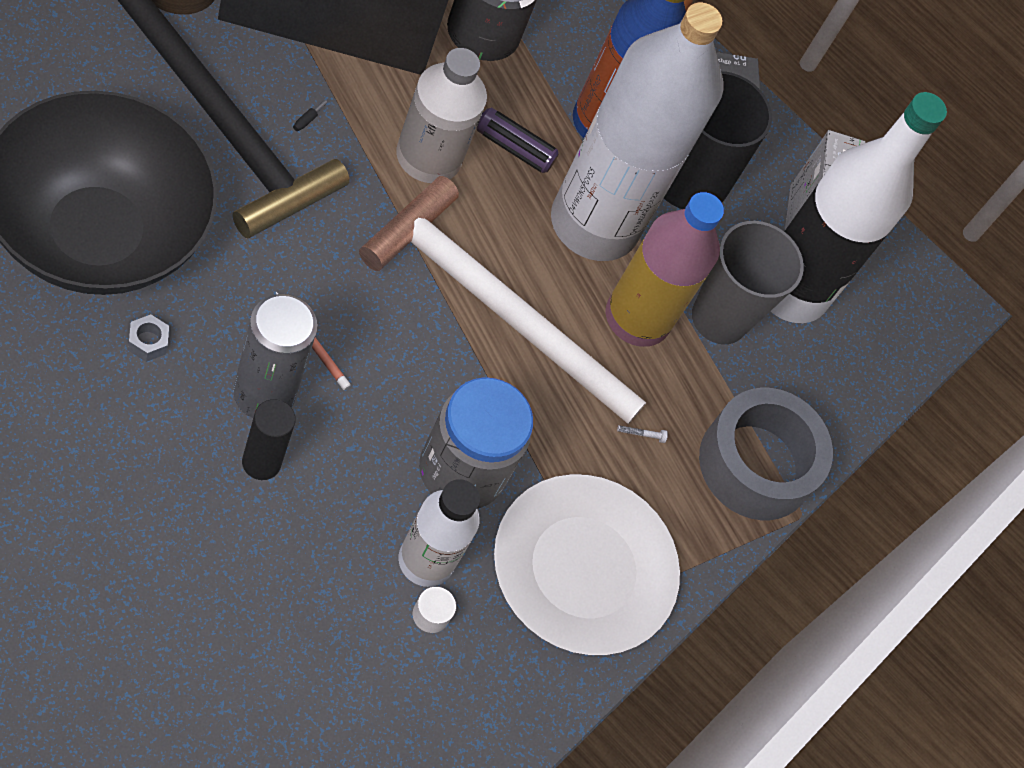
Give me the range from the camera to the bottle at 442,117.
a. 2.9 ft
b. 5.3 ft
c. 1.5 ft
b
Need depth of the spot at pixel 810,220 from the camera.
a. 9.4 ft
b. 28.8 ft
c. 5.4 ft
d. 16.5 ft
c
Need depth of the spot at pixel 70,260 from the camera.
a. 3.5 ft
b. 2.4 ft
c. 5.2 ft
c
